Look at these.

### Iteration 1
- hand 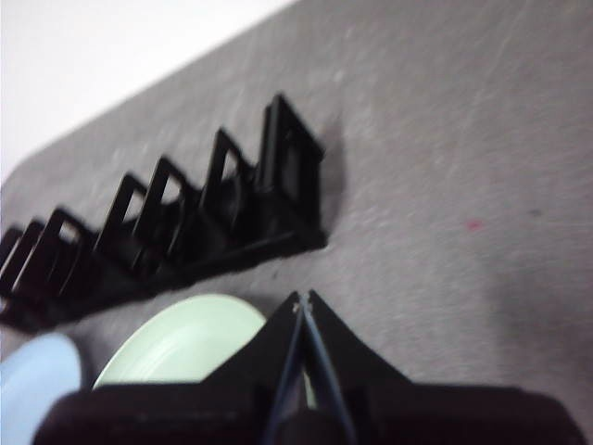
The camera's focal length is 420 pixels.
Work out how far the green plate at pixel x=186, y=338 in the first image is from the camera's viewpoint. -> About 350 mm from the camera.
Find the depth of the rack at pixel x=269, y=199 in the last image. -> 296 mm from the camera.

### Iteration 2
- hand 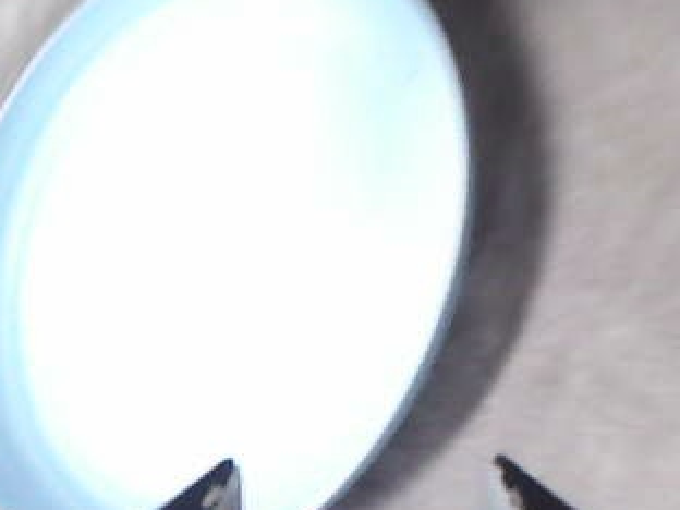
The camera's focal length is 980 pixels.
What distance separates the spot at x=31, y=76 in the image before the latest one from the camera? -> Depth: 802 mm.
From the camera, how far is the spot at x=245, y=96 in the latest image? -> It's 325 mm away.

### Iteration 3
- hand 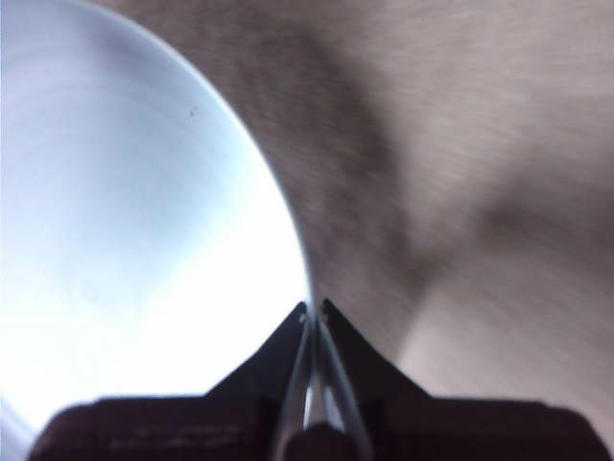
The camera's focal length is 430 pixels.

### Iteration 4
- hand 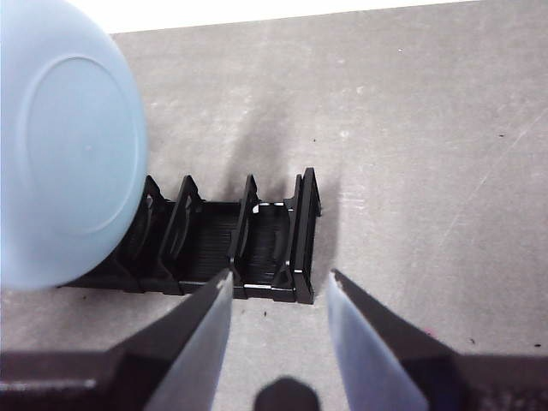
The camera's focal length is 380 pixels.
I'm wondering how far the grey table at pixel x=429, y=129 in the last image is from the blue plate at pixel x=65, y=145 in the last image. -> Best guess: 403 mm.
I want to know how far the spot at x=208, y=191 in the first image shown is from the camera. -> It's 331 mm away.
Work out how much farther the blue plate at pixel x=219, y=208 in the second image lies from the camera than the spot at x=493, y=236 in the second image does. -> 59 mm, approximately.
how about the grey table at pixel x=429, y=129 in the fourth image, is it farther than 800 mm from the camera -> nope
